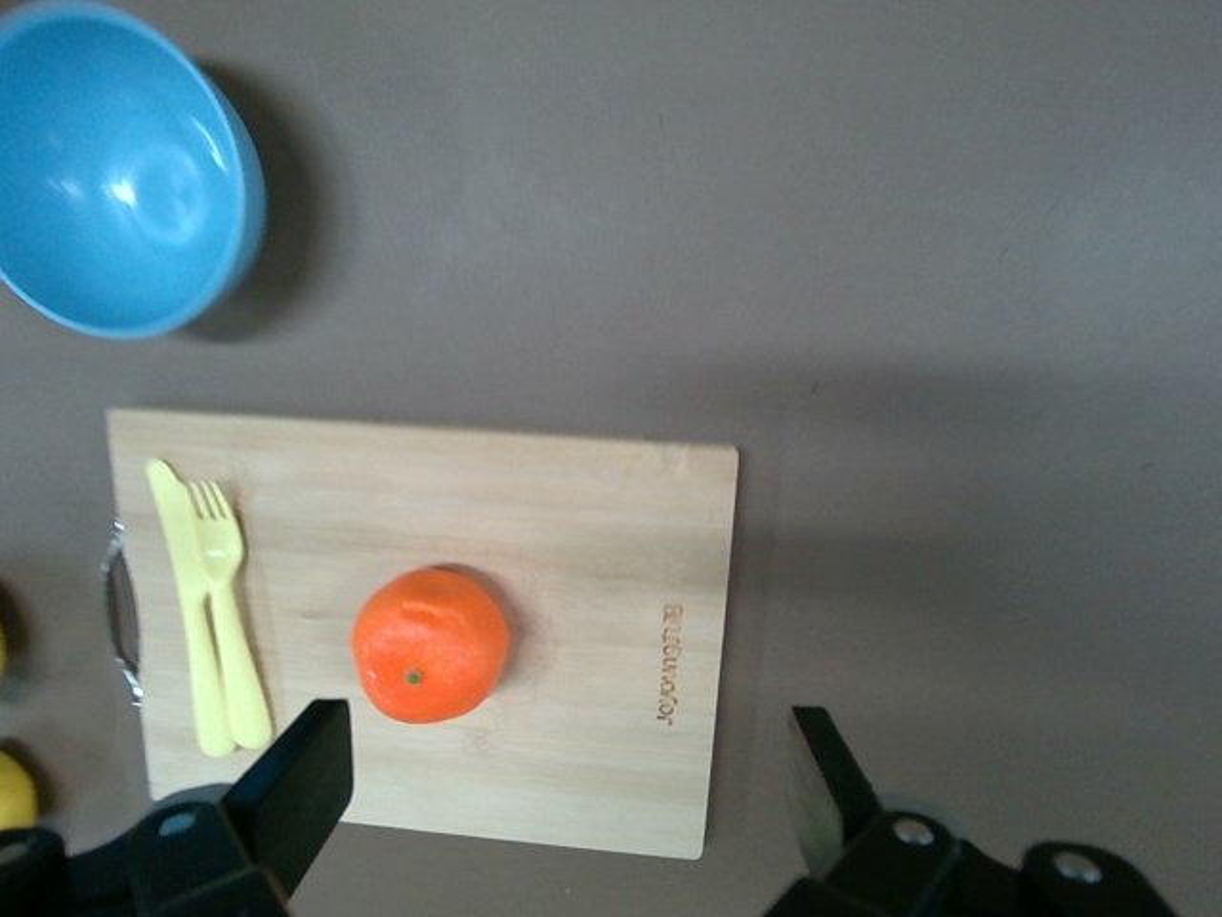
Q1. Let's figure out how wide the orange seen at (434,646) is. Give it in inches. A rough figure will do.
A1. ~3 in

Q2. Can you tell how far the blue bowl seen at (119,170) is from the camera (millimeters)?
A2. ~353 mm

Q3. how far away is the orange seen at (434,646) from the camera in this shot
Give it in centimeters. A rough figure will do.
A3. ~34 cm

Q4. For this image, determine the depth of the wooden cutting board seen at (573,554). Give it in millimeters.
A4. ~383 mm

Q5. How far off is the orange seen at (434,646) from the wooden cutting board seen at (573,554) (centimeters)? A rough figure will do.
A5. ~8 cm

